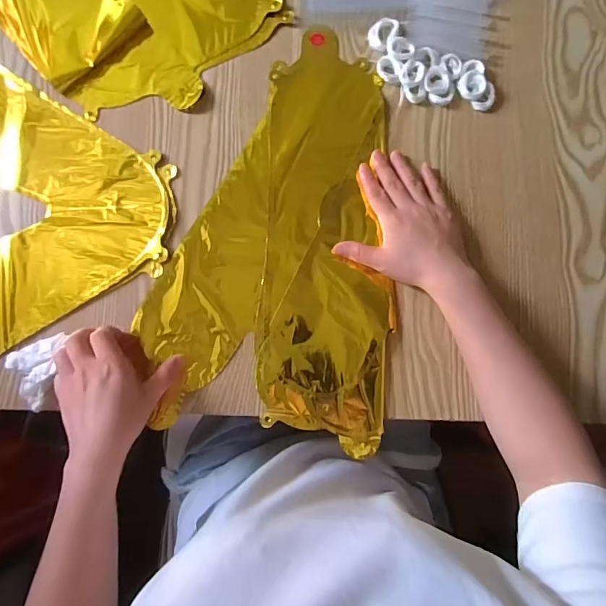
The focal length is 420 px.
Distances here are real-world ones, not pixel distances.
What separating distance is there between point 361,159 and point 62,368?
363 millimetres

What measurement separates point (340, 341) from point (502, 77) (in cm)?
34.2

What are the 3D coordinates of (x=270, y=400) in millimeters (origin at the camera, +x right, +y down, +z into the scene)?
(-33, 99, 424)

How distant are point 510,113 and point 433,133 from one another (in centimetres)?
8.9

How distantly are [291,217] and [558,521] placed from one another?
35.1 cm

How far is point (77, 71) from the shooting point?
0.458 meters

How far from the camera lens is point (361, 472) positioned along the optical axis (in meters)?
0.446

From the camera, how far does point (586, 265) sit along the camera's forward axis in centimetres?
43.8

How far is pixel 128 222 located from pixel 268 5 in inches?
11.31

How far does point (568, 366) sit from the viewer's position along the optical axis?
428 millimetres

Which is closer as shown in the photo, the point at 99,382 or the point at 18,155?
the point at 99,382

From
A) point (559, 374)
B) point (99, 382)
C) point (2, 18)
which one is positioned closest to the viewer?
point (99, 382)

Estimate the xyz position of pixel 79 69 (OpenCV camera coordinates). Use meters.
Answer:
(-0.245, -0.256, 0.458)

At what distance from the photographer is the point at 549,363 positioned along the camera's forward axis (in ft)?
1.404

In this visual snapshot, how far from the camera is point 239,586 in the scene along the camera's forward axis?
24.1 cm

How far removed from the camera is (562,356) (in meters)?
0.429

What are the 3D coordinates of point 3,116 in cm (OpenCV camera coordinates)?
(-32.3, -20.1, 45.2)

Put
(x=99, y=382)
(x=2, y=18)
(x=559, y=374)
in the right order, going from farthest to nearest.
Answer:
(x=2, y=18), (x=559, y=374), (x=99, y=382)

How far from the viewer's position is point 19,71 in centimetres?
46.8

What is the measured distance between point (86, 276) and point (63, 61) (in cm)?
24.1

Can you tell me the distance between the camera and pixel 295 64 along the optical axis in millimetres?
462

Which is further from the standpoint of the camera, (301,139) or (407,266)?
(301,139)
